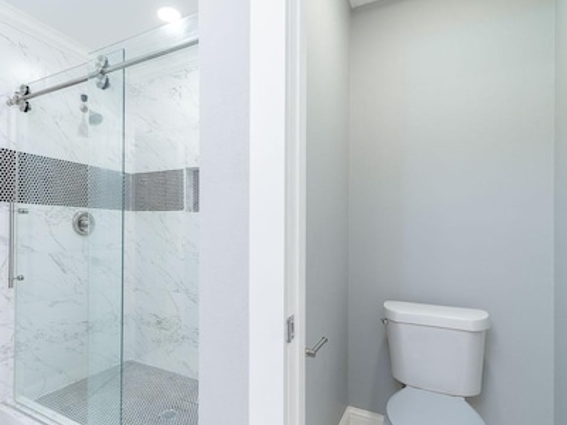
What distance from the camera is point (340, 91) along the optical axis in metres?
1.79

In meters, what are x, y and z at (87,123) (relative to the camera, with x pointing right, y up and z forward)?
(-1.19, 0.52, 1.96)

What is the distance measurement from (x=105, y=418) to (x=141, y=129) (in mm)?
1752

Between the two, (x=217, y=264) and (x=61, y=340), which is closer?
(x=217, y=264)

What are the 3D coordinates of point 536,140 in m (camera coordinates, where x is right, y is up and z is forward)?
(1.09, 0.30, 1.72)

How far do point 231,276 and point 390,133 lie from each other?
142 cm

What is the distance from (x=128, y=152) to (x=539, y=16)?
2.21 meters

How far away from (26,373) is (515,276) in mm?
2673

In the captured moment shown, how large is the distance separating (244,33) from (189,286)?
5.67 feet

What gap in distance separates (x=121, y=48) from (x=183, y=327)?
5.52ft

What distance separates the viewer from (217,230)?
838 millimetres

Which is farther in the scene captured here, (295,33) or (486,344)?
(486,344)

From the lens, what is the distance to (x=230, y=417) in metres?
0.78

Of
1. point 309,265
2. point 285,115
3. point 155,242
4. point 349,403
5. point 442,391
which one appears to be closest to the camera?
point 285,115

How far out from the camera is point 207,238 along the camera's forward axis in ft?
2.79

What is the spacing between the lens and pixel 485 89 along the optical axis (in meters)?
1.81

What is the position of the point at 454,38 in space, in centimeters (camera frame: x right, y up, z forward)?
(80, 82, 188)

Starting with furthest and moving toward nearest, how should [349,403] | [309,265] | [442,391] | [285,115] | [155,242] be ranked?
[155,242], [349,403], [442,391], [309,265], [285,115]

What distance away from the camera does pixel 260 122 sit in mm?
791

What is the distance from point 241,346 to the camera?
0.78 meters

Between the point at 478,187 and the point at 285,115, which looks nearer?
the point at 285,115

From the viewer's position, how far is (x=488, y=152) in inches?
70.1

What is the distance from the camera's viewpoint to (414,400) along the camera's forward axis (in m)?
1.44
